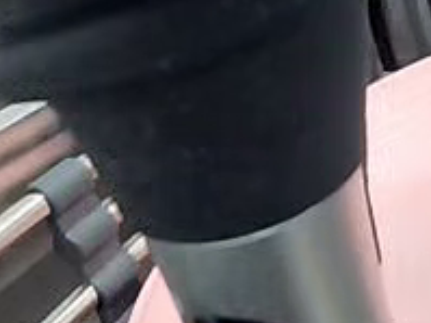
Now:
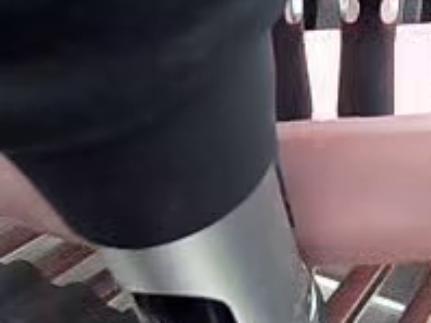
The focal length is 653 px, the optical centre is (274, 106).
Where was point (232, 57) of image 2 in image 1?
on the gripper
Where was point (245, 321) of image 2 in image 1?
moved
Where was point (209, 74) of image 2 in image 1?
on the gripper
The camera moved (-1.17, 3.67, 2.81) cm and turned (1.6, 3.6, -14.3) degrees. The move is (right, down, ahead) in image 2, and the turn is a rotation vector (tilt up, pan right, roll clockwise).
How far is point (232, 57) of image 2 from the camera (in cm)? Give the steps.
Match in image 1: it moves with the camera, so can't triangulate
Estimated depth: about 6.2 cm
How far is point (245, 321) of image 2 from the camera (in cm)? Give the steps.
Match in image 1: it moved, so can't triangulate
Estimated depth: about 8.0 cm
